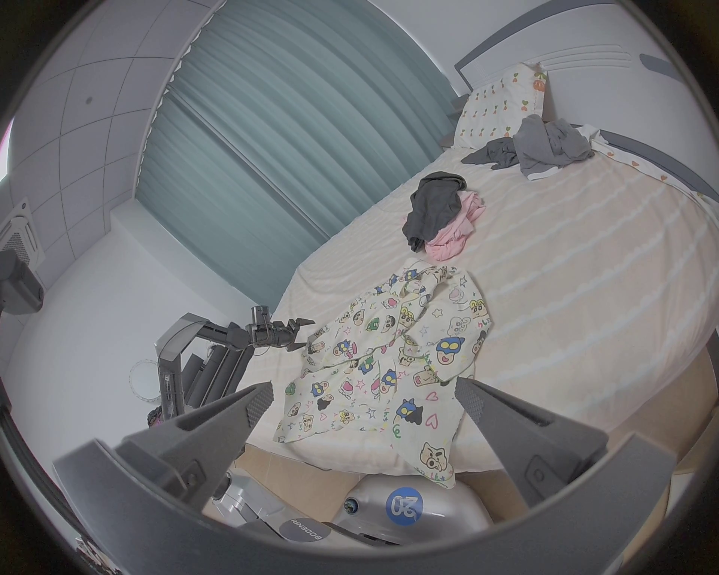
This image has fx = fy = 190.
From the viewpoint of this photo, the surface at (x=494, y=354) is 10.4 inches away.
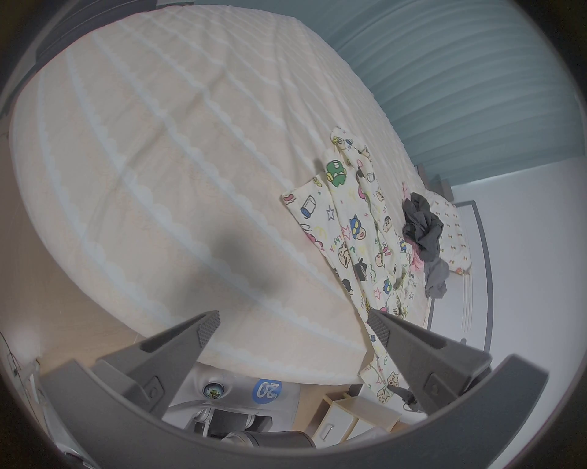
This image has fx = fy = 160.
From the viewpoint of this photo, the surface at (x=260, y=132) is 8.7 inches away.
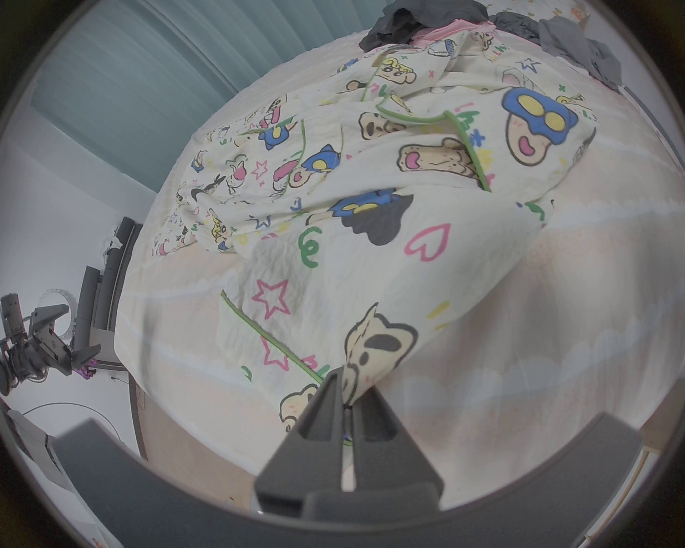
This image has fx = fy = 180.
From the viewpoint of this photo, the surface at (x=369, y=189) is 3.8 inches away.
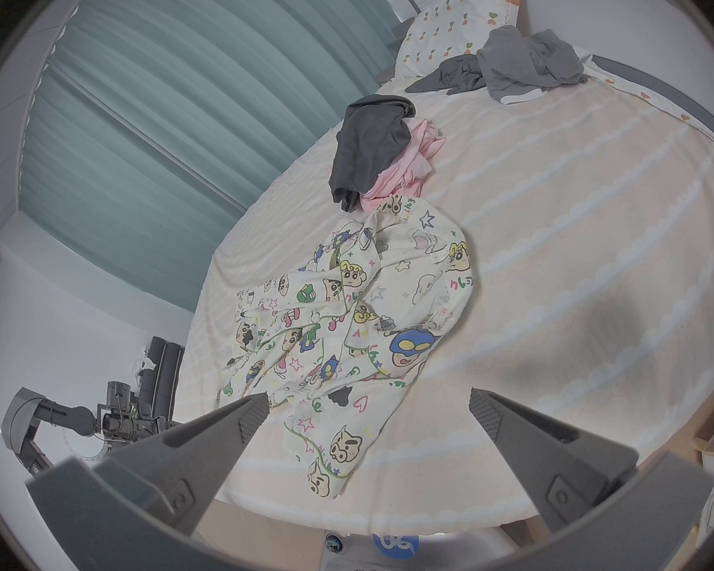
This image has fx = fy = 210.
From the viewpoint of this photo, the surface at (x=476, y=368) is 7.3 inches away.
